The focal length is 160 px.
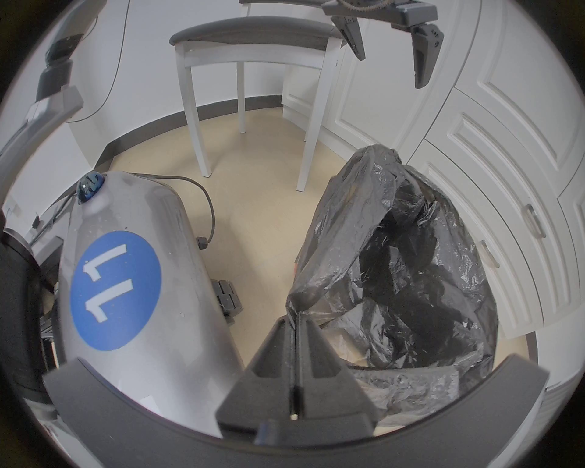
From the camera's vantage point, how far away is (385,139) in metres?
0.448

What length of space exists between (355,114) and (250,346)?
78.3cm

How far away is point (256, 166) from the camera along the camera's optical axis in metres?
0.552

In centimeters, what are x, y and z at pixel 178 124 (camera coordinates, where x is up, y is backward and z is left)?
(64.9, -68.6, 67.5)

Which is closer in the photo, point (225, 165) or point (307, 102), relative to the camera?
point (225, 165)

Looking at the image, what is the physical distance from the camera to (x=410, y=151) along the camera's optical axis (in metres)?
0.398

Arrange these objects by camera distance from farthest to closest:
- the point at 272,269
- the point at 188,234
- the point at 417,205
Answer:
the point at 272,269
the point at 417,205
the point at 188,234

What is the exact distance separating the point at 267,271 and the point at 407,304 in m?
0.280

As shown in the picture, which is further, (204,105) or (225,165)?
(204,105)

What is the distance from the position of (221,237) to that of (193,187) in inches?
9.33

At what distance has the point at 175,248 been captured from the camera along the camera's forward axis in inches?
4.56

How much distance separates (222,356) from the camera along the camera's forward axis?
87mm

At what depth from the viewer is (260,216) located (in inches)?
17.13

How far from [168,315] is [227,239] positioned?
1.036 feet

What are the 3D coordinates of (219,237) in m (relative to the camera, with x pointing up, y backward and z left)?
(-0.008, -0.383, 0.188)

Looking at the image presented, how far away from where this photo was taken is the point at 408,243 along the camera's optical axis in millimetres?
197

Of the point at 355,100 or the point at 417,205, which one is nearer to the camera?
the point at 417,205

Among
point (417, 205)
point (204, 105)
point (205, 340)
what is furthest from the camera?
point (204, 105)

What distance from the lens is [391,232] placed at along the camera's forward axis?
0.222 meters

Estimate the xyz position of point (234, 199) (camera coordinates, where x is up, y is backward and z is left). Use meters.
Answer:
(0.104, -0.453, 0.176)

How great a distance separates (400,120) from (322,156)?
34.8 centimetres

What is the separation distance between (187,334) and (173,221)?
0.349 feet

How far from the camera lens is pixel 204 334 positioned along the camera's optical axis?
8.9cm
